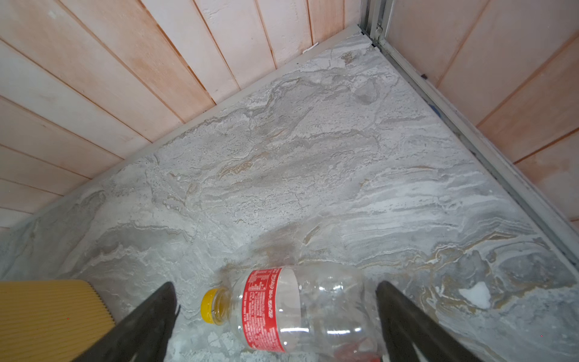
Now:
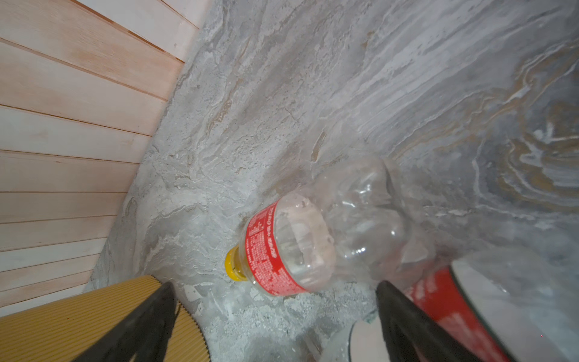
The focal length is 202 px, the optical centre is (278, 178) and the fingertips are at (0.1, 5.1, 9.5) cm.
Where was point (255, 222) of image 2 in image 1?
[256, 280]
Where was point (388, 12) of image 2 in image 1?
[379, 174]
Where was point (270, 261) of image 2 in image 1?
[265, 319]
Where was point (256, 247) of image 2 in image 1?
[254, 303]
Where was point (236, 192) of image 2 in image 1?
[229, 237]
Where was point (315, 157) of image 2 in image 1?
[306, 241]
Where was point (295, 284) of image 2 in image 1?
[278, 344]
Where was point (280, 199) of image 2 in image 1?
[277, 267]
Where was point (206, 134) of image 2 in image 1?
[218, 176]
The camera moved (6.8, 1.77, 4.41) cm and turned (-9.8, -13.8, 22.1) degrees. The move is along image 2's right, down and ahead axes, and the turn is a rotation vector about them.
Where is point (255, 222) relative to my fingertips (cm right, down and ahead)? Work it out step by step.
Same point in image 1: (256, 280)
Lens distortion: small
Without the rotation = (256, 280) rotated by (9.8, 13.8, -22.1) degrees = (336, 234)
Parallax in x = 336 − 255 = 81 px
Pixels from centre = 336 − 278 = 58 px
Depth = (focal length × move right − pixels from centre × move ahead) / parallax = (202 × 6.8 − 58 × 4.41) / 81 = (1373.6 − 255.78) / 81 = 1117.82 / 81 = 13.8 cm
Right of the camera ≈ -1.5 cm
Down from the camera ≈ 2.8 cm
Offset = (right, down, depth) − fingertips = (-1.5, 2.8, 13.8) − (0.1, 5.1, 9.5) = (-1.6, -2.3, 4.3) cm
Between the fingers? no
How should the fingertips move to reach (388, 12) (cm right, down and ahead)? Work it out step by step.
Same point in image 1: (379, 174)
Lens distortion: small, but non-square pixels can throw off triangulation
Depth by eye ≈ 14.2 cm
Right of the camera ≈ 7.8 cm
Down from the camera ≈ -10.9 cm
Offset = (right, down, depth) − fingertips = (7.8, -10.9, 14.2) − (0.1, 5.1, 9.5) = (7.7, -16.0, 4.7) cm
Between the fingers? no
